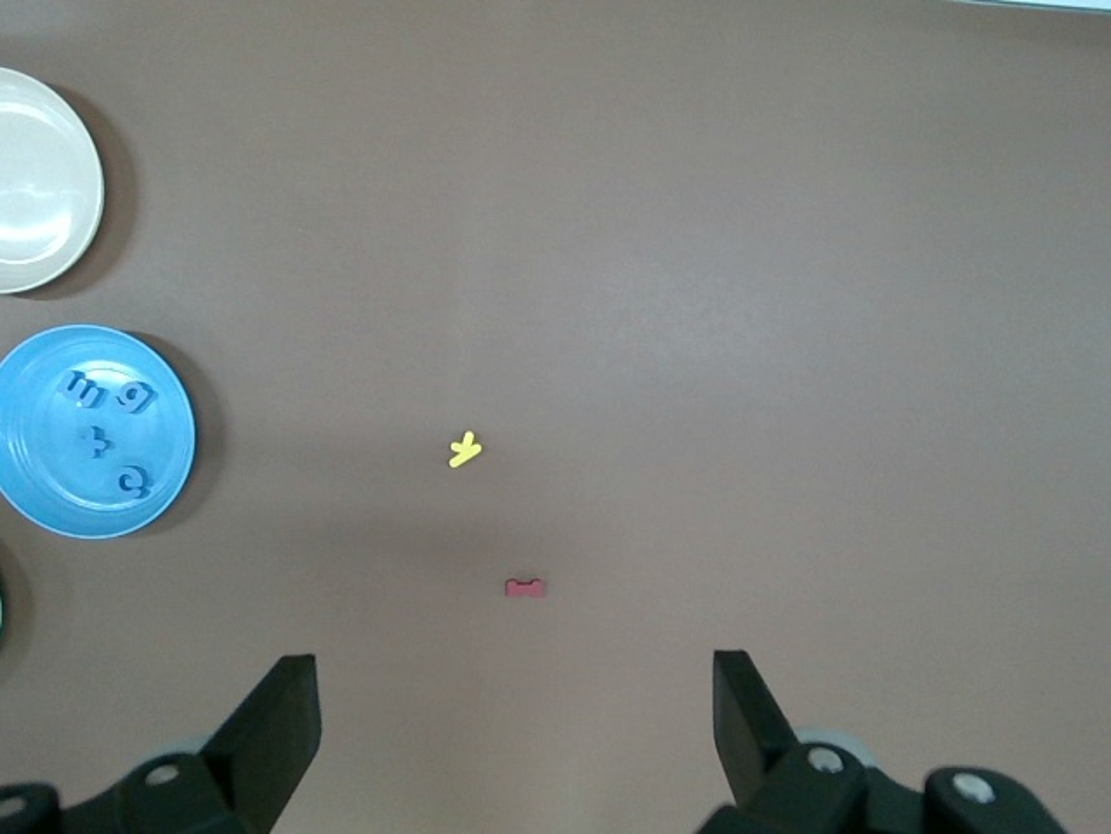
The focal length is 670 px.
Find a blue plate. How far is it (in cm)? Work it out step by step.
Pixel: (35, 503)
Opposite edges: (98, 327), (98, 539)
Span in pixels = 539 - 327 = 212 px
Physical span ~ 19.7 cm
Distance = focal length * physical span / span in pixels = 670 * 19.7 / 212 = 62.3 cm
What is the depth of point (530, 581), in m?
0.64
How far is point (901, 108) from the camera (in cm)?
60.3
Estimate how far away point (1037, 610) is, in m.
0.64
